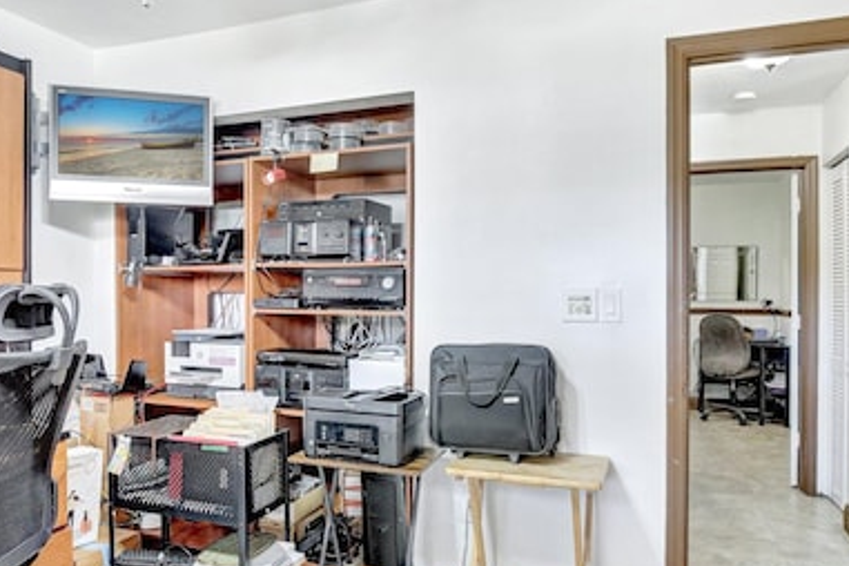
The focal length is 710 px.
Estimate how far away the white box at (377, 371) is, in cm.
304.2
